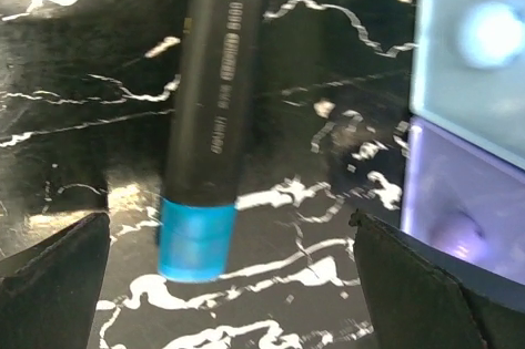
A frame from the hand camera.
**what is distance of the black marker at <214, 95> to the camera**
About 13.8cm.

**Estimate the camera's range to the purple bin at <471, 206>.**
About 15.7cm.

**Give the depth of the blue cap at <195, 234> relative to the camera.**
About 15.5cm.

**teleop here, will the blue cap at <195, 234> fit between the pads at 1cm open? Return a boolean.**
False

